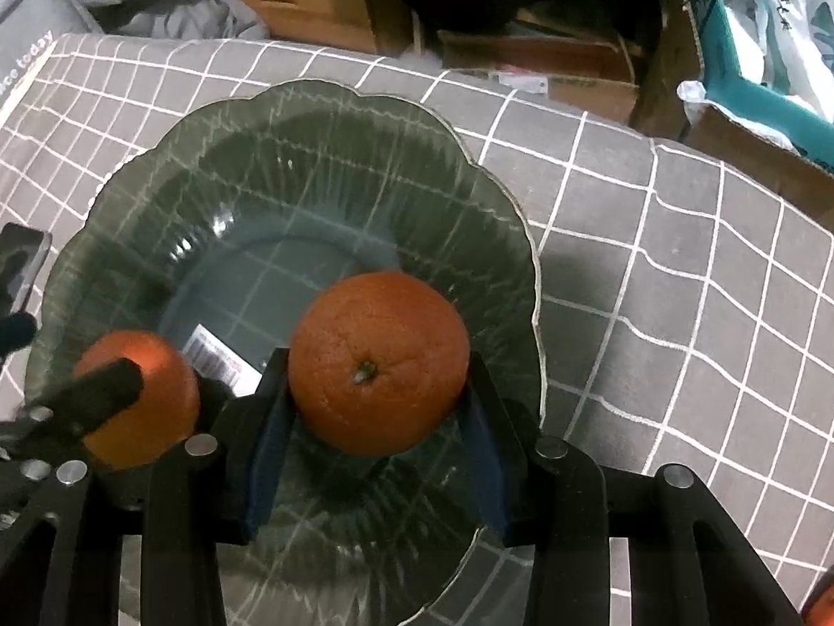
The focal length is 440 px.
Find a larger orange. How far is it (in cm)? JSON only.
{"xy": [379, 361], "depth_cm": 9.0}
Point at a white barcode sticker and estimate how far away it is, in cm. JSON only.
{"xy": [219, 355], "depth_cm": 20.6}
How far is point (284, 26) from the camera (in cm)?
75.9
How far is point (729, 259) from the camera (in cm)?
15.2
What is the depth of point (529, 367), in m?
0.12
